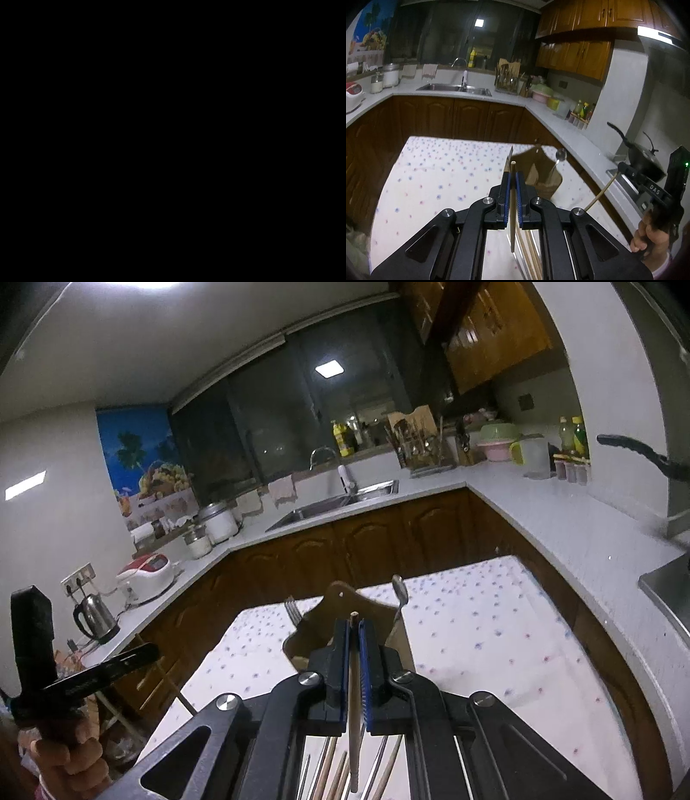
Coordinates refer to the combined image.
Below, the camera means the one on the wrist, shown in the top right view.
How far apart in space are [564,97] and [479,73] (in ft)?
3.683

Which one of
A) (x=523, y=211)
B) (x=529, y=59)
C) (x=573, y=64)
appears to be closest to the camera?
(x=523, y=211)

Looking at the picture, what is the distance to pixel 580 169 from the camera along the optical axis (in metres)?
0.617

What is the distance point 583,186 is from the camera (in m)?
0.500

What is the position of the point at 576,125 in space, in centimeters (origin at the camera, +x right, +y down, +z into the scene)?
(58.8, -14.9, 110.2)

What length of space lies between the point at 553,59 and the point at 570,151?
1.199 m

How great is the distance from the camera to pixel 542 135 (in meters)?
1.009

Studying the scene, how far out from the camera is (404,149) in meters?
0.421

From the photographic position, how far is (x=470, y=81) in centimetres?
152.9

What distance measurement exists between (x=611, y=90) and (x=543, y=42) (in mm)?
1339

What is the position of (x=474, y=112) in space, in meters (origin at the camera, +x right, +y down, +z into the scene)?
(-0.362, -0.283, 1.249)

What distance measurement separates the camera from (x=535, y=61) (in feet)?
5.777

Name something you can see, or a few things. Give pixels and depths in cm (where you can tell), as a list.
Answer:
- wooden chopstick [512, 207]
- U-shaped kitchen counter [552, 120]: 106.4 cm
- white flowered cloth [436, 172]: 39.0 cm
- sink [453, 87]: 139.4 cm
- black pan [642, 157]
- spoon [560, 155]: 35.0 cm

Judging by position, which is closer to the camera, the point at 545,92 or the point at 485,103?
the point at 485,103

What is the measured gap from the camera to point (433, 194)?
316 mm

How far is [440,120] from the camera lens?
1.181 meters

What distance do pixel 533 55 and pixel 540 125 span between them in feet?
4.495

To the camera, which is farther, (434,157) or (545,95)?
(545,95)
